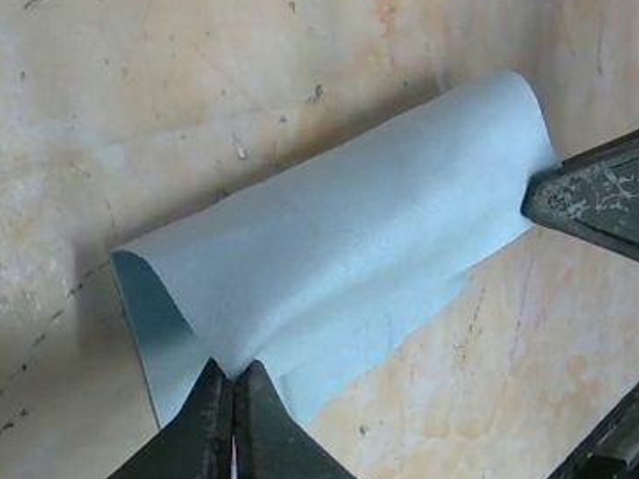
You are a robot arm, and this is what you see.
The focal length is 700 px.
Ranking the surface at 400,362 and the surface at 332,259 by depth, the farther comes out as the surface at 400,362.
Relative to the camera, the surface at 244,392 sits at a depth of twelve centimetres.
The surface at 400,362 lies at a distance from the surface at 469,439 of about six centimetres.
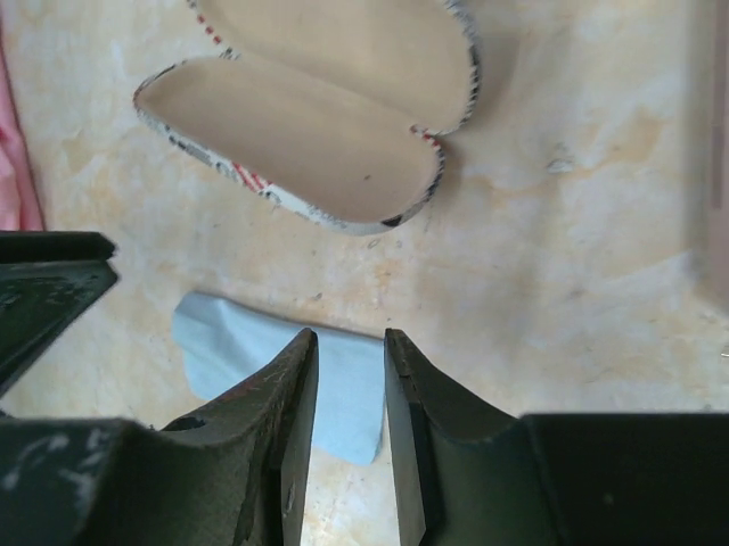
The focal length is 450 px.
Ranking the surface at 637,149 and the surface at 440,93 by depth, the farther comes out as the surface at 440,93.
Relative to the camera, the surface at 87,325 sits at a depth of thirty-three centimetres.
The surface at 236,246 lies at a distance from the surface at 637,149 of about twenty centimetres.
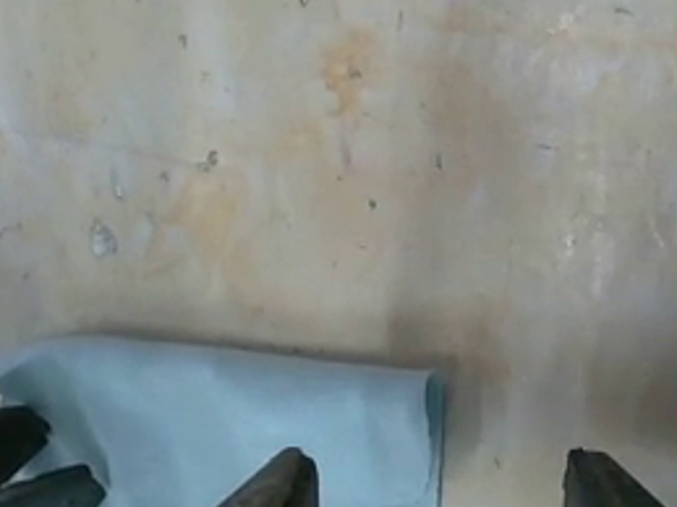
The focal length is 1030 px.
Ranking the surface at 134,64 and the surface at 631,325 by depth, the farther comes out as the surface at 134,64.
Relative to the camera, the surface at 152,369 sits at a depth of twenty-two centimetres.
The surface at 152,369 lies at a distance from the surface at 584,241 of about eleven centimetres.
